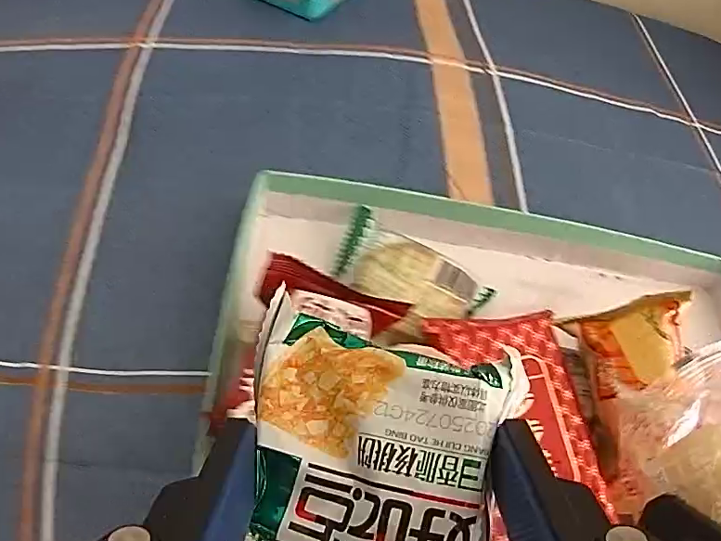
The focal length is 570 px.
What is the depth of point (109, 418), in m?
0.223
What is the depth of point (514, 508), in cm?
9.7
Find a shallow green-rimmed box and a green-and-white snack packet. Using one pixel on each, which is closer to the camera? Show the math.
Shallow green-rimmed box: at (560, 266), depth ~ 30.7 cm
Green-and-white snack packet: at (375, 443), depth ~ 11.4 cm
Comparison: 11.4 < 30.7
Closer: green-and-white snack packet
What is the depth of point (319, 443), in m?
0.116
